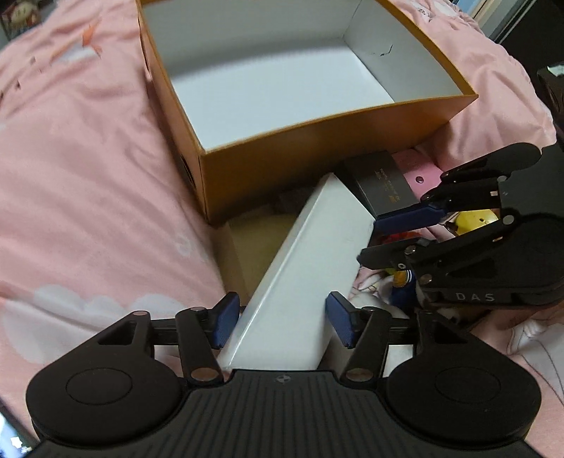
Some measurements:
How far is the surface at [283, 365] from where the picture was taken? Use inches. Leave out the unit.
5
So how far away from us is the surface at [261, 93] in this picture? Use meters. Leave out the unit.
0.27
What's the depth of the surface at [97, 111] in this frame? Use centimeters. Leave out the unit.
19
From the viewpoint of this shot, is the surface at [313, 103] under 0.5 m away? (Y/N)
Y.
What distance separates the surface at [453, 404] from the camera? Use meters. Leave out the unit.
0.04
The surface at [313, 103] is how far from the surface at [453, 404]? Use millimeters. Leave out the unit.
305
